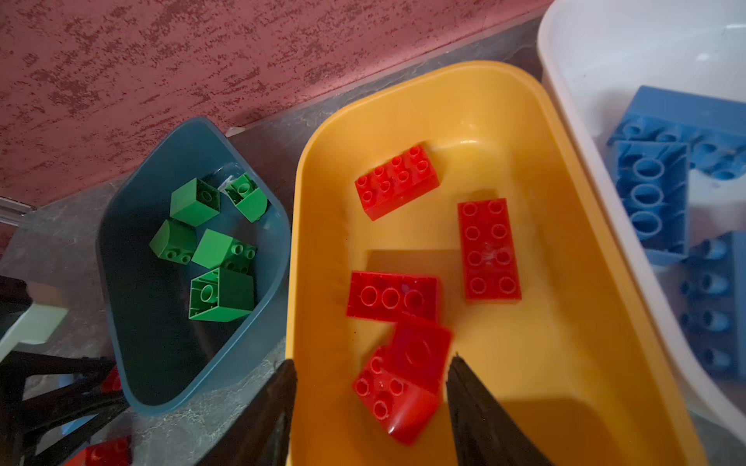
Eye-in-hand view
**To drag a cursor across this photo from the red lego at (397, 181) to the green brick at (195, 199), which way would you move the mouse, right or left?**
Left

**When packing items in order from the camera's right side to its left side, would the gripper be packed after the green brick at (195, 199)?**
No

